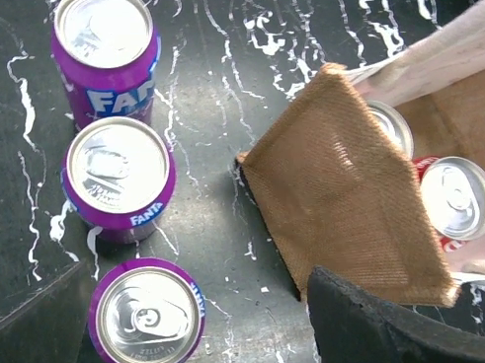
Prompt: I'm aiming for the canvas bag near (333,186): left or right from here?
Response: Right

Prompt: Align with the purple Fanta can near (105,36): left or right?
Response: Left

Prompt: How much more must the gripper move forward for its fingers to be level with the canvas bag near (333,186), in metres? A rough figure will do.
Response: Roughly 0.09 metres

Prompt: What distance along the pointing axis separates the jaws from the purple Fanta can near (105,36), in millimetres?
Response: Roughly 137 millimetres

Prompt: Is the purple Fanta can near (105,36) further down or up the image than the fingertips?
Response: Up

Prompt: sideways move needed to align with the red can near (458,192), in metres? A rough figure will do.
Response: Right 0.16 metres

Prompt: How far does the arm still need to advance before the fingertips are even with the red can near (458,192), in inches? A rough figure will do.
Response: Roughly 4 inches

